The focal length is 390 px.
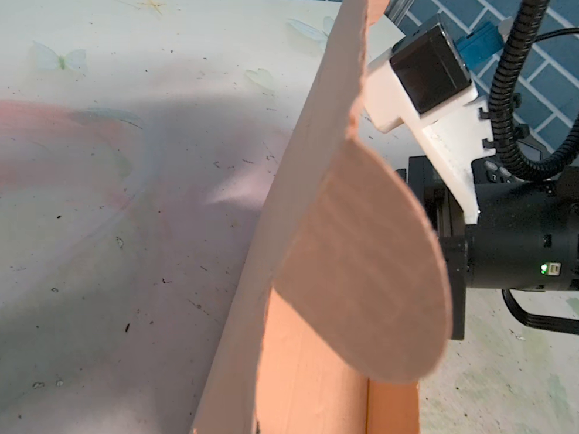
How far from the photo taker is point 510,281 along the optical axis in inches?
9.06

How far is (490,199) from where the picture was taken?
23.2 centimetres

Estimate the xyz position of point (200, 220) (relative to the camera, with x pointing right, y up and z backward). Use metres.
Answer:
(-0.066, -0.003, -0.282)

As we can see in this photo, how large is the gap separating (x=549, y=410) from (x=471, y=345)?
0.250 feet

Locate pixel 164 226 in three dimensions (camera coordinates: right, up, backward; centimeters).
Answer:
(-8.8, -0.7, -26.5)

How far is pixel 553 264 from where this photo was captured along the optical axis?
220 millimetres

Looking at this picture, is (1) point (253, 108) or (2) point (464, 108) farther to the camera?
(1) point (253, 108)

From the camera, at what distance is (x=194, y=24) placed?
0.433 meters

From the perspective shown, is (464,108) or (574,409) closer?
(464,108)

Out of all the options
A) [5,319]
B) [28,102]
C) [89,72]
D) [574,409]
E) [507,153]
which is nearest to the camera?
[5,319]

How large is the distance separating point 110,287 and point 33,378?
5.9 cm

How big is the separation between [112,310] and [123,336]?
0.016m

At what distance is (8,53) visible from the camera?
289mm

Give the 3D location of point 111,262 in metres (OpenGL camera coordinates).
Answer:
(-0.111, -0.027, -0.232)

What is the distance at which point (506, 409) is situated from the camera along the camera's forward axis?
1.043 feet

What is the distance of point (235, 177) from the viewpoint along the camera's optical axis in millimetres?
325

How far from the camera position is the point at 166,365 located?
0.701 ft

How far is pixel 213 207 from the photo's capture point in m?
0.295

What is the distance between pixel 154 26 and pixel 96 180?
0.209 meters

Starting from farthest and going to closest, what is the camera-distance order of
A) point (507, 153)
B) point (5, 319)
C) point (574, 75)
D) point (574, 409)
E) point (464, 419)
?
point (574, 75), point (574, 409), point (464, 419), point (507, 153), point (5, 319)

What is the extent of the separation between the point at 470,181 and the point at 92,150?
0.246 m

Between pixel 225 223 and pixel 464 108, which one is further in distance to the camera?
pixel 225 223

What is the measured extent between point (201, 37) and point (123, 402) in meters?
0.354
